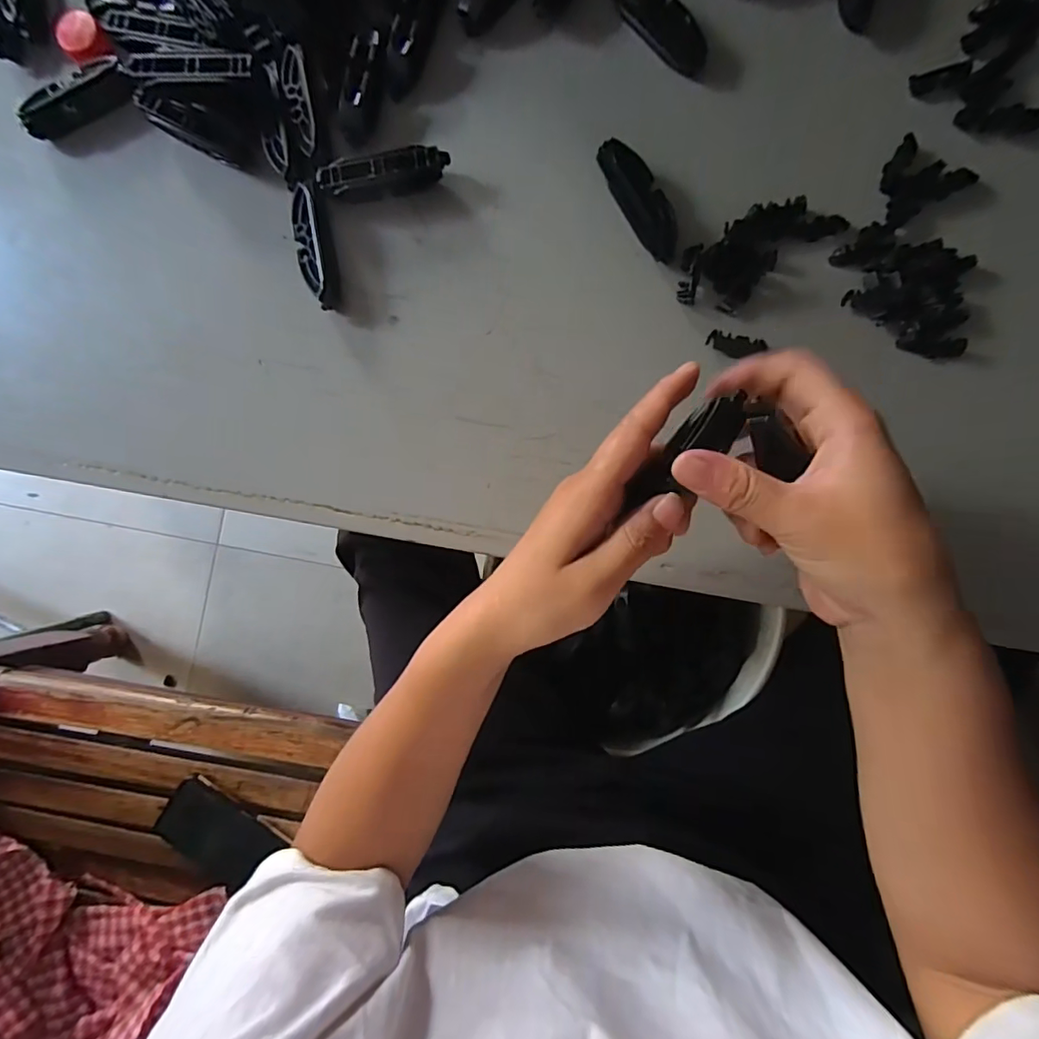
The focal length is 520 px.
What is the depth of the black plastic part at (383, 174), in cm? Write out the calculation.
Edge pixels: (317, 186), (450, 161)
Physical span ≈ 8.4 cm
Span in pixels = sqrt((450 - 317)^2 + (186 - 161)^2) = 135 px
Distance = focal length * physical span / span in pixels = 520 * 8.4 / 135 = 32.4 cm
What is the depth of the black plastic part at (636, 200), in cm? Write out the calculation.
Edge pixels: (605, 141), (675, 256)
Physical span ≈ 8.0 cm
Span in pixels = sqrt((675 - 605)^2 + (256 - 141)^2) = 135 px
Distance = focal length * physical span / span in pixels = 520 * 8.0 / 135 = 30.8 cm
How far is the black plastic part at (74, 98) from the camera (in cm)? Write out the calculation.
Edge pixels: (24, 128), (126, 76)
Physical span ≈ 7.3 cm
Span in pixels = sqrt((126 - 24)^2 + (128 - 76)^2) = 114 px
Distance = focal length * physical span / span in pixels = 520 * 7.3 / 114 = 33.3 cm
